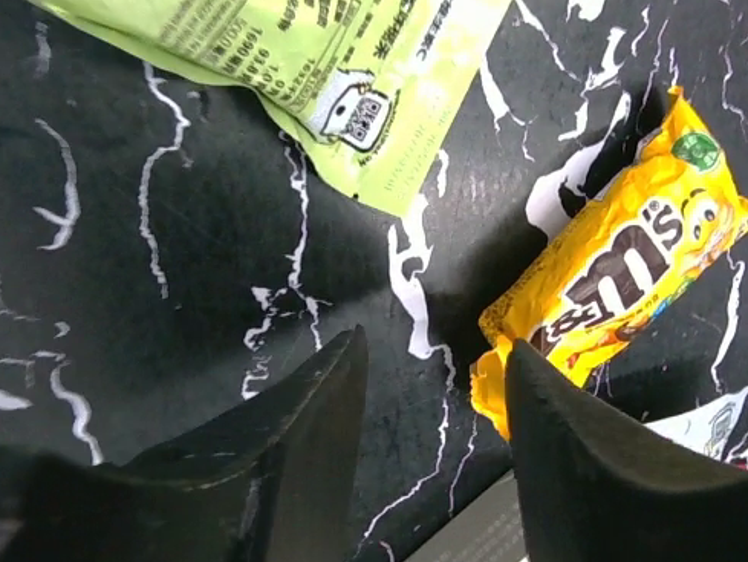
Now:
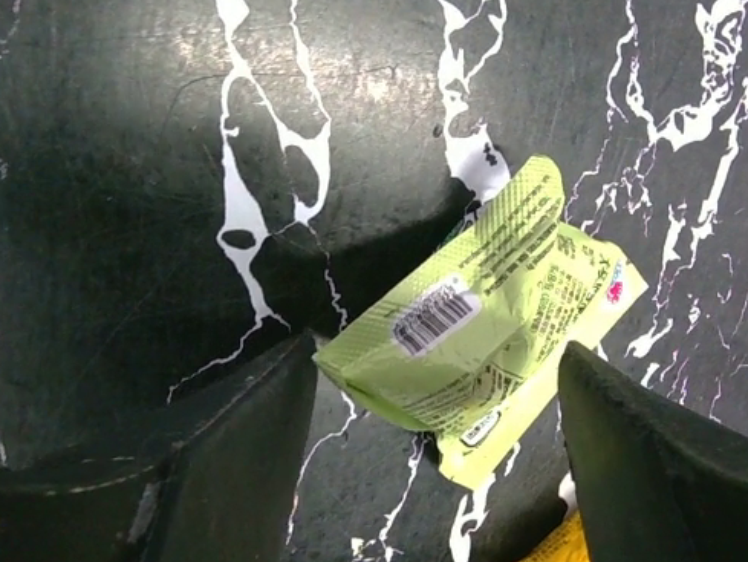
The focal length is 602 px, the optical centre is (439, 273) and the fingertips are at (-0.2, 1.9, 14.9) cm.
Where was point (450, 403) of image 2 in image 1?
[221, 18]
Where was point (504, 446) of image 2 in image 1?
[420, 155]
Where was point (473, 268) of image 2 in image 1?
out of view
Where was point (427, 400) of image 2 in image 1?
[185, 17]
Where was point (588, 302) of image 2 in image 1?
out of view
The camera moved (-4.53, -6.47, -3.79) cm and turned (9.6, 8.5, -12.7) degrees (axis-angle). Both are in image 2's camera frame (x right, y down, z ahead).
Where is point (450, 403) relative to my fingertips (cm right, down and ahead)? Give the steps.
Match in image 1: (221, 18)
Lens distortion: small
Corrected for the turn = (221, 18) rotated by (-9.6, -8.5, 12.7) degrees = (184, 68)
Disparity in y = 68 - 403 = -335 px
Pixels from centre = 68 - 273 = -205 px
Depth = (focal length * move down - pixels from centre * move ahead) / disparity = (602 * (-6.47) - (-205) * (-3.79)) / (-335) = (-3894.94 - 776.95) / (-335) = -4671.89 / (-335) = 13.9 cm
Right of the camera = (x - centre x) * depth / focal length = (450 - 439) * 13.9 / 602 = 0.3 cm
Down from the camera = (y - centre y) * depth / focal length = (403 - 273) * 13.9 / 602 = 3.0 cm
From the fingertips = (right, down, depth) - fingertips = (0.3, 3.0, 13.9) - (-0.2, 1.9, 14.9) = (0.5, 1.1, -1.0) cm
If I closed now, would that point be between the fingertips? yes
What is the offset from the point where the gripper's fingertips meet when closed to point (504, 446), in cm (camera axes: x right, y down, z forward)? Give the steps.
Match in image 1: (420, 155)
Lens distortion: small
Corrected for the turn = (420, 155) rotated by (-9.6, -8.5, 12.7) degrees = (347, 245)
Disparity in y = 245 - 446 = -201 px
Pixels from centre = 245 - 273 = -28 px
Depth = (focal length * move down - pixels from centre * move ahead) / disparity = (602 * (-6.47) - (-28) * (-3.79)) / (-201) = (-3894.94 - 106.12) / (-201) = -4001.06 / (-201) = 19.9 cm
Right of the camera = (x - centre x) * depth / focal length = (504 - 439) * 19.9 / 602 = 2.1 cm
Down from the camera = (y - centre y) * depth / focal length = (446 - 273) * 19.9 / 602 = 5.7 cm
From the fingertips = (right, down, depth) - fingertips = (2.1, 5.7, 19.9) - (-0.2, 1.9, 14.9) = (2.3, 3.8, 5.0) cm
If I closed now, would that point be between the fingertips? no
